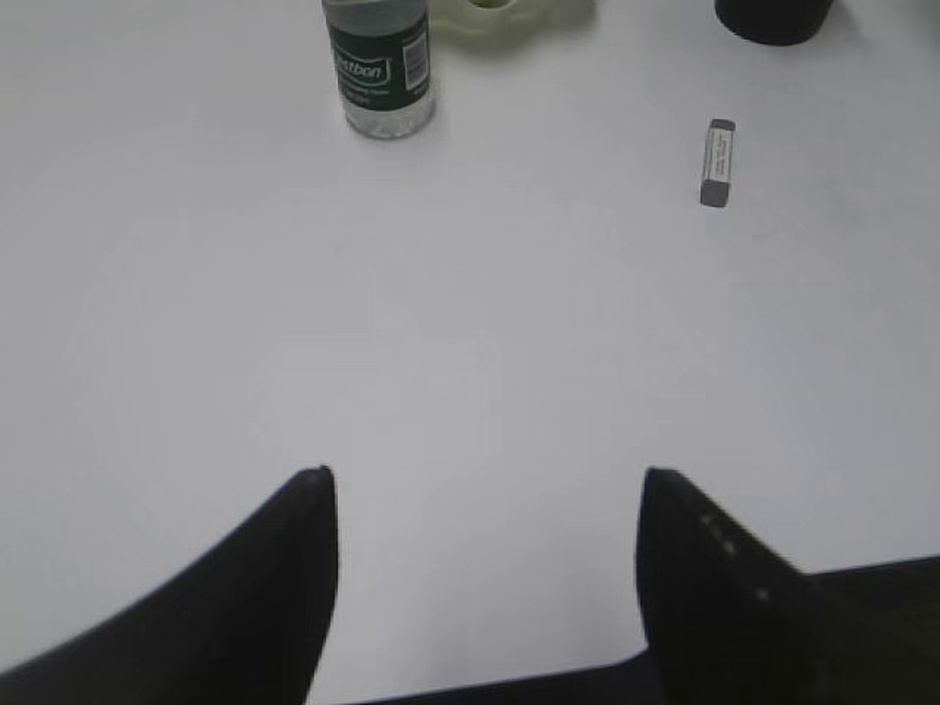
### Verify: TCP axis passes within 5 centimetres of the bottle at 376,35. Write 1 for yes and 0 for no.
0

### Along the approach direction, how far must the gripper still advance to reach the bottle at 376,35? A rough figure will do. Reply in plain English.
The bottle at 376,35: 33 centimetres.

